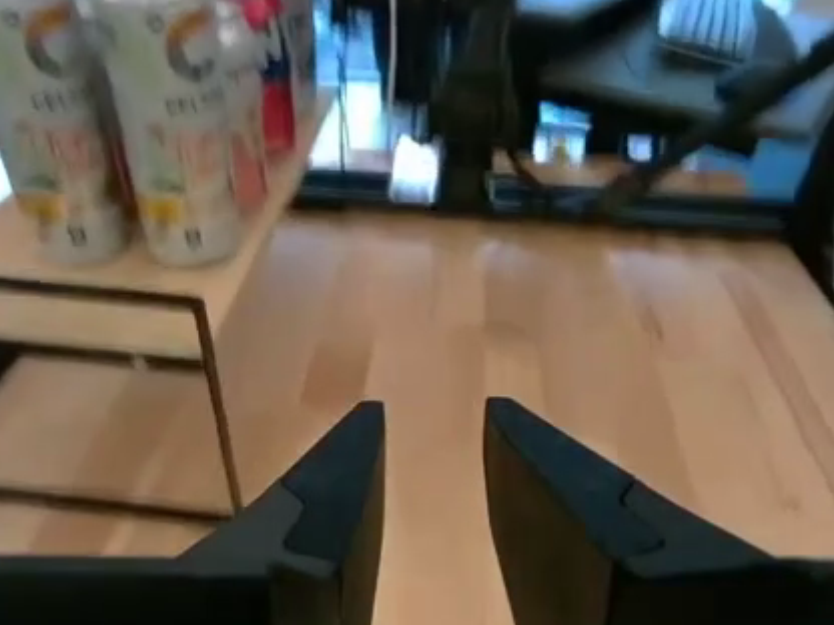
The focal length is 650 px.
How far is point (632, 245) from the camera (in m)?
0.682
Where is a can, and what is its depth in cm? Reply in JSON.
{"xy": [243, 47], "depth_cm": 38.0}
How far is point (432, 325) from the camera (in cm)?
57.2
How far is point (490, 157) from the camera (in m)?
0.686
